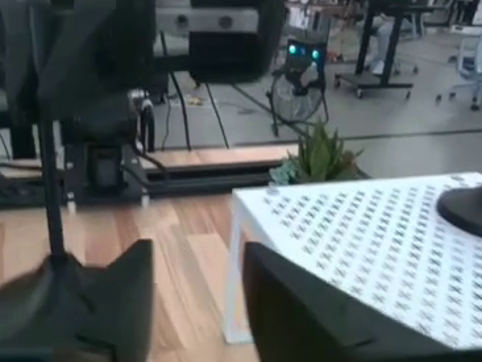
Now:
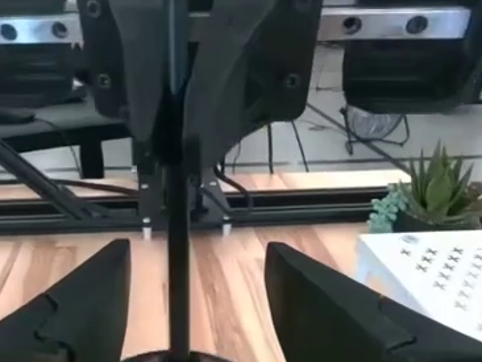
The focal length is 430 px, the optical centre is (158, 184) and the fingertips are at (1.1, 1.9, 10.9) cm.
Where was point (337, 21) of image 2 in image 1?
[172, 18]
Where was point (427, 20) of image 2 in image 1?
[232, 19]
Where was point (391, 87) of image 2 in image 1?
[223, 66]
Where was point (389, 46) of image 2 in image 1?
[216, 39]
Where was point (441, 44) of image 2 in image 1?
[246, 35]
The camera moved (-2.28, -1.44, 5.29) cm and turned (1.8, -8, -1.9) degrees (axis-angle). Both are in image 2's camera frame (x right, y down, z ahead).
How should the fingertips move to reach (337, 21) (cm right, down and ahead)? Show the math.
Same point in image 1: (172, 18)
Lens distortion: small
Corrected for the turn = (172, 18) rotated by (-1.8, 8, 1.9) degrees = (238, 33)
Shift in x = 238 − 337 = -99 px
Pixels from centre = 238 − 158 = 80 px
Depth = (focal length × move right − pixels from centre × move ahead) ÷ shift = (430 × (-2.28) − 80 × 5.29) ÷ (-99) = (-980.4 − 423.2) ÷ (-99) = -1403.6 ÷ (-99) = 14.2 cm
Right of the camera = (x − centre x) × depth ÷ focal length = (337 − 158) × 14.2 ÷ 430 = 5.9 cm
Down from the camera = (y − centre y) × depth ÷ focal length = (21 − 184) × 14.2 ÷ 430 = -5.4 cm
From the fingertips = (right, down, depth) − fingertips = (5.9, -5.4, 14.2) − (1.1, 1.9, 10.9) = (4.8, -7.3, 3.3) cm
Between the fingers? no
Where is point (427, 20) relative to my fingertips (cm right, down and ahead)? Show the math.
Same point in image 1: (232, 19)
Lens distortion: small
Corrected for the turn = (232, 19) rotated by (-1.8, 8, 1.9) degrees = (300, 32)
Shift in x = 300 − 427 = -127 px
Pixels from centre = 300 − 158 = 142 px
Depth = (focal length × move right − pixels from centre × move ahead) ÷ shift = (430 × (-2.28) − 142 × 5.29) ÷ (-127) = (-980.4 − 751.18) ÷ (-127) = -1731.58 ÷ (-127) = 13.6 cm
Right of the camera = (x − centre x) × depth ÷ focal length = (427 − 158) × 13.6 ÷ 430 = 8.5 cm
Down from the camera = (y − centre y) × depth ÷ focal length = (20 − 184) × 13.6 ÷ 430 = -5.2 cm
From the fingertips = (right, down, depth) − fingertips = (8.5, -5.2, 13.6) − (1.1, 1.9, 10.9) = (7.4, -7.1, 2.7) cm
Between the fingers? no
